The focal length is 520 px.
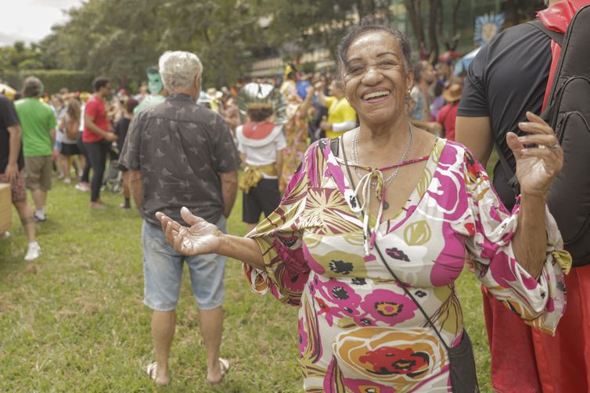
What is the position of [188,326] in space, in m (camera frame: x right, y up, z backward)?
(-0.87, -1.06, -4.24)

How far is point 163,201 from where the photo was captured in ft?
10.4

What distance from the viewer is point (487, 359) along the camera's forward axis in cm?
354

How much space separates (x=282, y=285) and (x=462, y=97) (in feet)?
3.59

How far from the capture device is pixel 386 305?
5.57 ft

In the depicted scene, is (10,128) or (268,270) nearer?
(268,270)

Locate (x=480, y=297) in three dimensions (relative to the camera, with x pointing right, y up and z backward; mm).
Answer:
(1610, -878, -4508)

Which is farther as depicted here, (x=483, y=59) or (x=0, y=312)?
(x=0, y=312)

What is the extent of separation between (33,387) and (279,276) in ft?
7.59

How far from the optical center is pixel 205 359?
371 cm

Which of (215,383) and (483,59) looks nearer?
(483,59)

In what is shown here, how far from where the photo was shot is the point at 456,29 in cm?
2498

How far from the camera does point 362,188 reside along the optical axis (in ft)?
5.85

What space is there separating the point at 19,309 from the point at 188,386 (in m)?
2.08

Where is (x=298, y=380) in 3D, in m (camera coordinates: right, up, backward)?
(0.02, -1.22, -3.43)

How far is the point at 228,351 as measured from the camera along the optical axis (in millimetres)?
3826

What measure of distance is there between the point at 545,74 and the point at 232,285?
3787 millimetres

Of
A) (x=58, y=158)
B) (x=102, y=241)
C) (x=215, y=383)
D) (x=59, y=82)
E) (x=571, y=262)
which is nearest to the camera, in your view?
(x=571, y=262)

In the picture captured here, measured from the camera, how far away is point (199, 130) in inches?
124

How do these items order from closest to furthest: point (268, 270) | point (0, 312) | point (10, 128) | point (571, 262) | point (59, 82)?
point (571, 262), point (268, 270), point (0, 312), point (10, 128), point (59, 82)

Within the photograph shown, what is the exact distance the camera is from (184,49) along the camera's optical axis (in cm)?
3098

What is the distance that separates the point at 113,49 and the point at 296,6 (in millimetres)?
20022

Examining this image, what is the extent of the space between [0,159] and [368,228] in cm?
532
